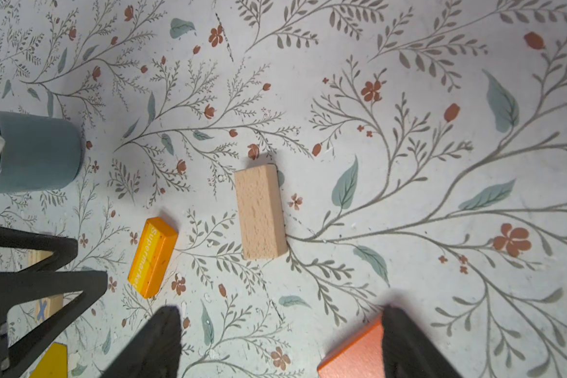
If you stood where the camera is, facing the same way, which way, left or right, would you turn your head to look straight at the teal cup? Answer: left
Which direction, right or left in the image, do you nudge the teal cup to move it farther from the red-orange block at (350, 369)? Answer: left
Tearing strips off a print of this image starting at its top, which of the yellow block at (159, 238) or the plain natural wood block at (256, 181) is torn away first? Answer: the plain natural wood block
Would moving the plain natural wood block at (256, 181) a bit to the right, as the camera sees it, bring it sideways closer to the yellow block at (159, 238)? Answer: no
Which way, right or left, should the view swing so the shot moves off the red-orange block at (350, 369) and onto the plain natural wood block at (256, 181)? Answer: left
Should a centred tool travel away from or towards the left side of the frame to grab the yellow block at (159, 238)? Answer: towards
